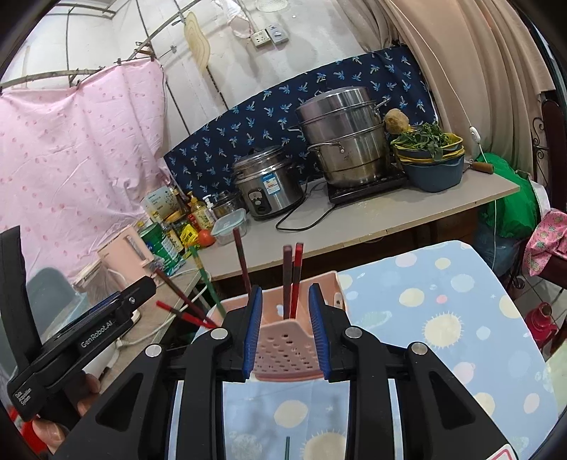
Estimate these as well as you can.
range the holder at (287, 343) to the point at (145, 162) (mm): 1147
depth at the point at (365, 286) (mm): 412
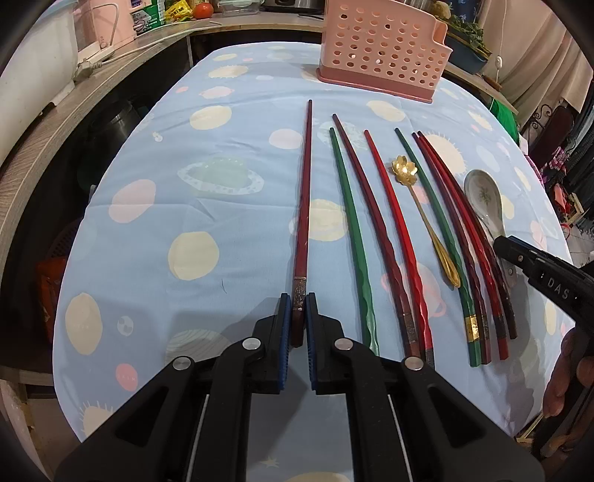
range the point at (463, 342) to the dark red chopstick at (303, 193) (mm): 161
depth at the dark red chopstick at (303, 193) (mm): 162
